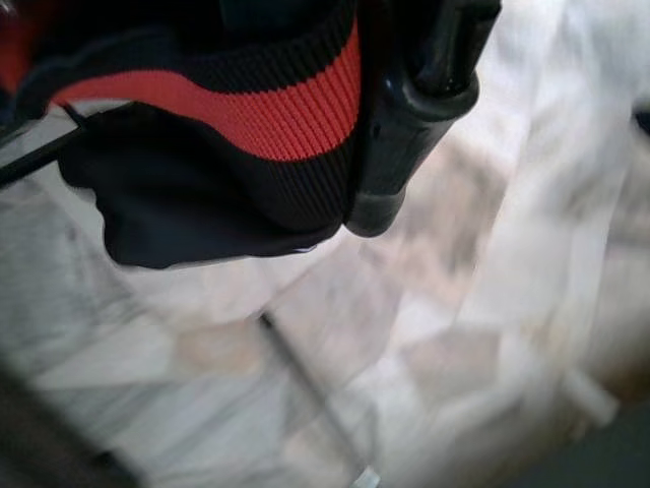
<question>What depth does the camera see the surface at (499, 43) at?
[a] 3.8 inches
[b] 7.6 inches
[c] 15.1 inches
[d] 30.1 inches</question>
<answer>d</answer>
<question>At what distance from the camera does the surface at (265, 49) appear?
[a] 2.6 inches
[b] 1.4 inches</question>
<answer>a</answer>
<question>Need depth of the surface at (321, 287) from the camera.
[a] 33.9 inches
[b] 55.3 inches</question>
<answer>a</answer>
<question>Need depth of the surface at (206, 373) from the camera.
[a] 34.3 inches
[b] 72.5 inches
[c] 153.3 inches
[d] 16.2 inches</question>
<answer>a</answer>
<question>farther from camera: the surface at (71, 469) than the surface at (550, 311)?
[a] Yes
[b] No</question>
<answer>b</answer>
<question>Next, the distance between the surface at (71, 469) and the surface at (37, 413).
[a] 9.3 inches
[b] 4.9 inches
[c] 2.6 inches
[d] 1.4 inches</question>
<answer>b</answer>
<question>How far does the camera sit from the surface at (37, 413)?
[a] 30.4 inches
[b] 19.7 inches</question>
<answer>a</answer>
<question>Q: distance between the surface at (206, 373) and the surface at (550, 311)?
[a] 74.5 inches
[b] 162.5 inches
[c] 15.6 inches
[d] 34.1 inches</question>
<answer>d</answer>
